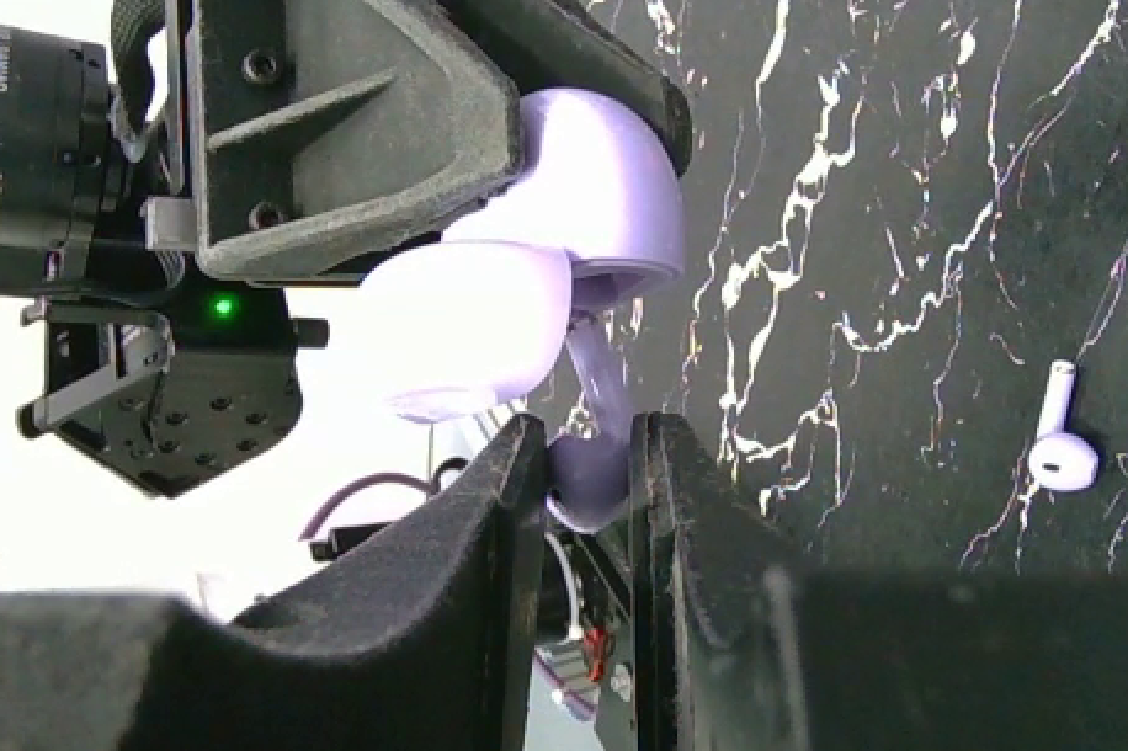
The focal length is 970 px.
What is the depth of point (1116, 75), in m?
0.23
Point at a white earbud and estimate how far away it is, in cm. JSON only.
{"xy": [1062, 459], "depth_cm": 24.6}
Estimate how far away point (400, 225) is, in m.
0.15
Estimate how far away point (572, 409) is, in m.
0.56
